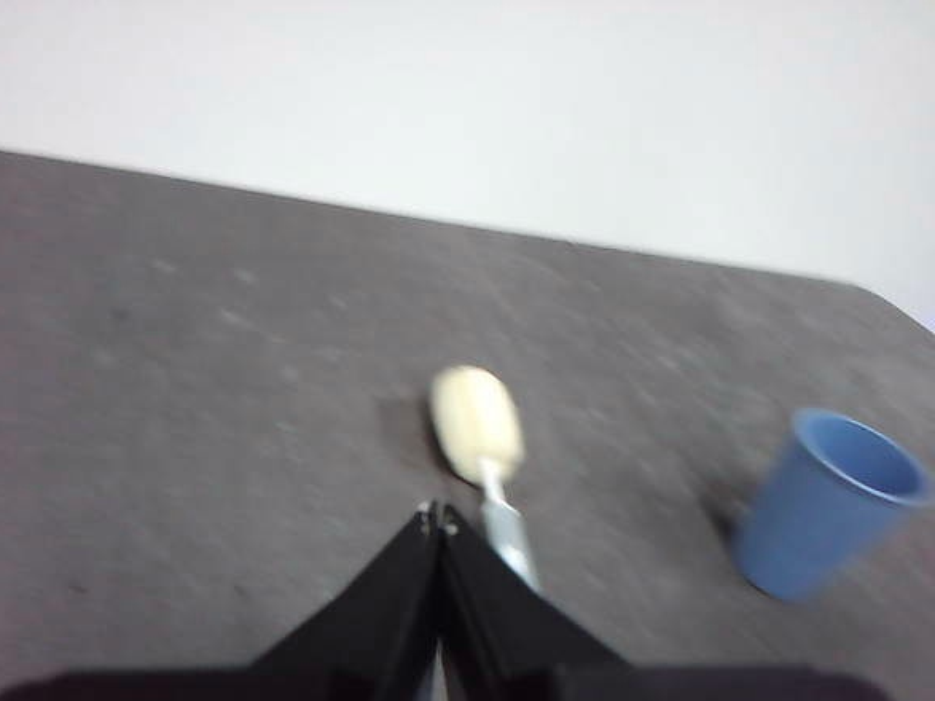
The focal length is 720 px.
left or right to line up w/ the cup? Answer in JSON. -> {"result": "right"}
